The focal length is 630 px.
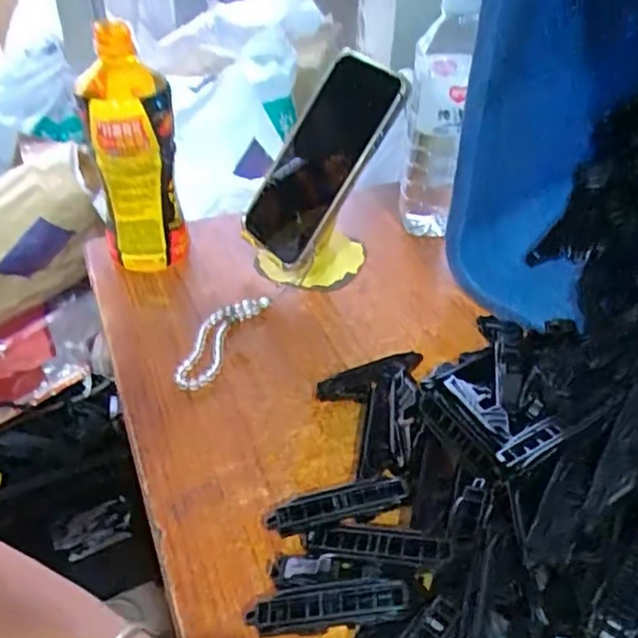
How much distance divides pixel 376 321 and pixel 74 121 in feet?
2.804

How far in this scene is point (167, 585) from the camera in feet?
1.088

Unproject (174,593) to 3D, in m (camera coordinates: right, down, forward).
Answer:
(-0.075, 0.142, 0.328)

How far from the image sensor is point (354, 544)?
1.088 ft

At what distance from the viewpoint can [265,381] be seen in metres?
0.444

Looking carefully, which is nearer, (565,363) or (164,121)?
(565,363)

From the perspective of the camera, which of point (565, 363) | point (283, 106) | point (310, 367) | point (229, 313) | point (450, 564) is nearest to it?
point (450, 564)

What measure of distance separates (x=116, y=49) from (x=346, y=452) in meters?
0.338

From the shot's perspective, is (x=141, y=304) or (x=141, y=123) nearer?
(x=141, y=123)

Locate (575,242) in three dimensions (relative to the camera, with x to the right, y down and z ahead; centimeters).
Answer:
(21.9, -6.6, 54.2)

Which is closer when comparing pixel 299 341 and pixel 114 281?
pixel 299 341

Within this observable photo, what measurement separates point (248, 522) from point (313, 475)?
2.03 inches

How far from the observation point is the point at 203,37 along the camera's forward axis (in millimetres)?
1326

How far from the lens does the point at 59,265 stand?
790 millimetres

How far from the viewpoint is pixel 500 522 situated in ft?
1.056

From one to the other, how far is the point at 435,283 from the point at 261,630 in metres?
0.332

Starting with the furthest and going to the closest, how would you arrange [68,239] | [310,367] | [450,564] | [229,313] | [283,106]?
[283,106], [68,239], [229,313], [310,367], [450,564]

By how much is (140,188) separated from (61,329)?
53.8 cm

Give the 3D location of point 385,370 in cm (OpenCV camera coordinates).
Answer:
(4.5, 3.5, 43.1)

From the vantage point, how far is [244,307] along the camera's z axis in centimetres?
50.5

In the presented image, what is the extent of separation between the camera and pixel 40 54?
3.935 ft

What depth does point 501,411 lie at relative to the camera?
1.252 feet

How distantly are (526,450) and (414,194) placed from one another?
308 millimetres
